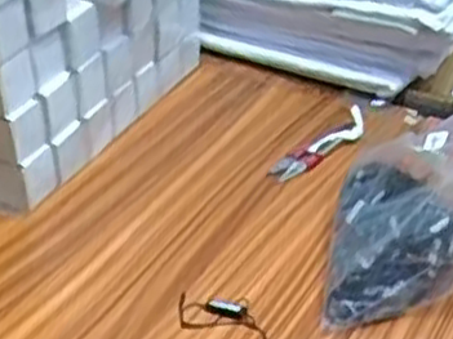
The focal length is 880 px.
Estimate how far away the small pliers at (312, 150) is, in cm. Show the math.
Edges: (278, 180), (363, 116)
Actual size across the view ≈ 9.4 cm
Apparent size = √((363 − 278)² + (180 − 116)²) = 106 px
Depth = focal length × actual size ÷ apparent size = 880 × 9.4 ÷ 106 = 78.0 cm
